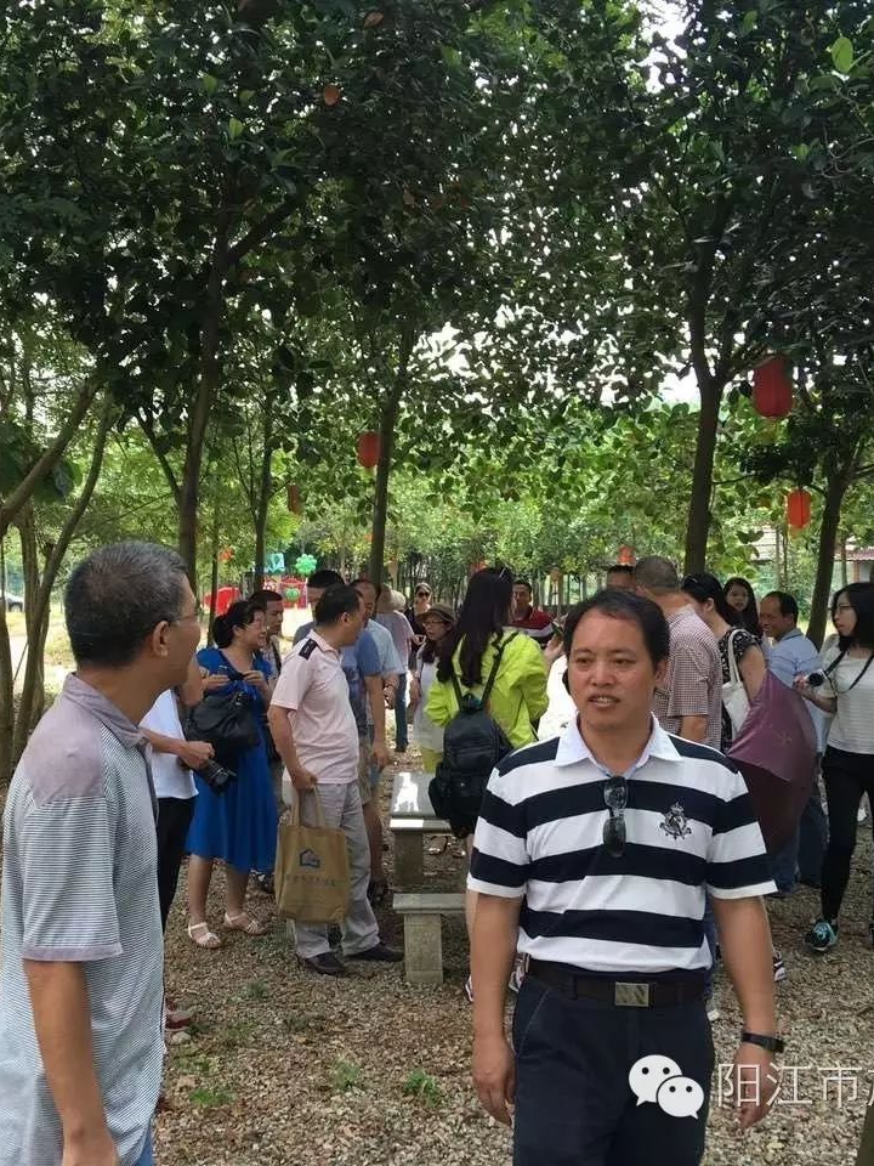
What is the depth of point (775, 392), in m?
5.23
